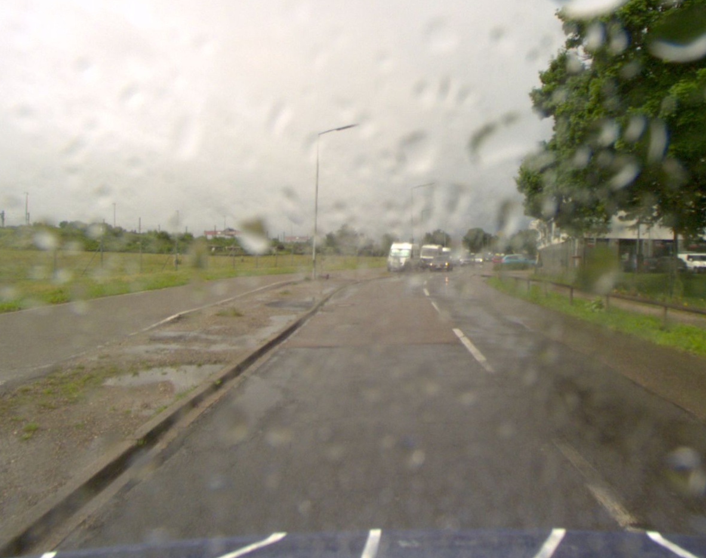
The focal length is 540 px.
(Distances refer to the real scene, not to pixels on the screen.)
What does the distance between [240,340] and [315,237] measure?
65.8 feet

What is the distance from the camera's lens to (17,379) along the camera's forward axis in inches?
271

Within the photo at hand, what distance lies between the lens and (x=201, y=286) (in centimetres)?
2192

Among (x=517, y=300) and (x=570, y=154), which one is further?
(x=570, y=154)

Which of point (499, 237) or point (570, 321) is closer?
point (570, 321)

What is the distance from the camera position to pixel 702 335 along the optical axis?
32.8 feet

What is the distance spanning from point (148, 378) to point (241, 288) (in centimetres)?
1426

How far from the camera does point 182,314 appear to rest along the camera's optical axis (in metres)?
13.4

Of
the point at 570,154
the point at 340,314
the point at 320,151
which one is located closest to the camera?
the point at 340,314

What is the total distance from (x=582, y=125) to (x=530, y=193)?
184 inches

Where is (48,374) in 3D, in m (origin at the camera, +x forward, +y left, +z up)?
(7.25, 3.91, -1.22)

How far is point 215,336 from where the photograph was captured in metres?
10.6

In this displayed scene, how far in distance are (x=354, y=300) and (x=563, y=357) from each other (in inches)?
460

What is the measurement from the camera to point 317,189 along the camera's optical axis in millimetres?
30279

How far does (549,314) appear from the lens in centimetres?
1463

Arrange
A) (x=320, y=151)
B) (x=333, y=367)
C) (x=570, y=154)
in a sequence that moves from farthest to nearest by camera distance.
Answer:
(x=320, y=151)
(x=570, y=154)
(x=333, y=367)

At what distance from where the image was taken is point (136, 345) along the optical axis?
962 cm

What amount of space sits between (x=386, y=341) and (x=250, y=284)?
48.3 ft

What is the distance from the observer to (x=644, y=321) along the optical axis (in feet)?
38.0

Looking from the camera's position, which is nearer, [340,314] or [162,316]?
[162,316]

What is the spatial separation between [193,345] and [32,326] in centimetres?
349

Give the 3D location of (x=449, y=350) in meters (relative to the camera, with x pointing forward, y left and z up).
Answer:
(8.92, -1.61, -1.16)

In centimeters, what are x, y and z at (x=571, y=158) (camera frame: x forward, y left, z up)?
(2072, -859, 471)
